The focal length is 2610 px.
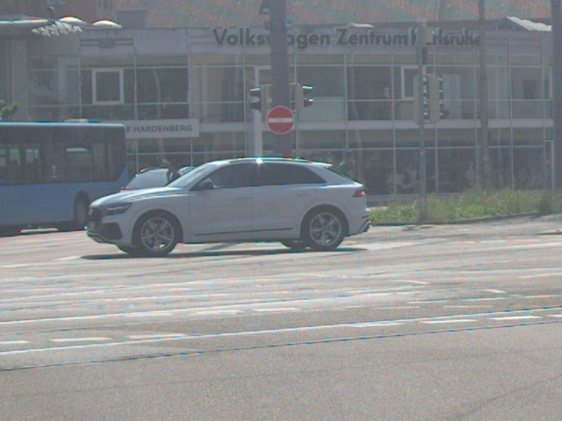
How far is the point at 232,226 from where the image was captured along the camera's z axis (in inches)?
1784

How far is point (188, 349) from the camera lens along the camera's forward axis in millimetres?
20961

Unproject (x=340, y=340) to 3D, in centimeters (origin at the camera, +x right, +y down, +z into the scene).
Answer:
(49, 107, 2164)

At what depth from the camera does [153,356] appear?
66.5ft

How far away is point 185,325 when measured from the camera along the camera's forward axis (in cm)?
2417

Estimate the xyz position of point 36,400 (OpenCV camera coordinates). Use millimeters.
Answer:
(-1593, 1237, 17165)

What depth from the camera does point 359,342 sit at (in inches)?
840

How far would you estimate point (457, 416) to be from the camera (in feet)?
52.6

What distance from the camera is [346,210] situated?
151 feet

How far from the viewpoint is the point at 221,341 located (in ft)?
71.6

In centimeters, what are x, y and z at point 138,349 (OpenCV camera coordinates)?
(-114, 111, 2096)

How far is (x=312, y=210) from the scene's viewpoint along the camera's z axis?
150ft
